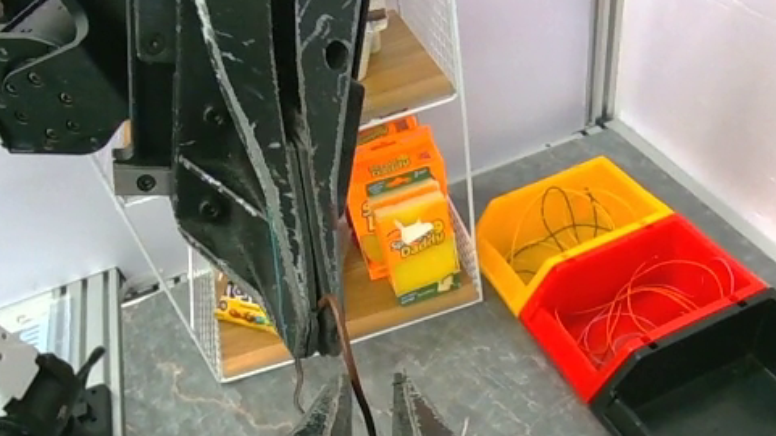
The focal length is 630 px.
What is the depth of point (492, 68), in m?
0.824
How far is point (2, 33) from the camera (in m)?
0.253
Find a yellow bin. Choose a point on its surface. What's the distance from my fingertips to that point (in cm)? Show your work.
Where the fingertips would meet: at (370, 391), depth ≈ 14.9 cm
Yellow bin: at (584, 207), depth ≈ 69.9 cm
Ahead = object depth - fingertip depth = 69.9 - 14.9 = 55.0 cm
Right of the fingertips ≈ 23.0 cm
Down from the fingertips ≈ -13.7 cm
Distance = √(ahead² + right² + down²) = √(55.0² + 23.0² + (-13.7)²) = 61.2 cm
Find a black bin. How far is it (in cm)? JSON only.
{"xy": [754, 386], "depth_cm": 56.4}
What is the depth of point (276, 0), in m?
0.172
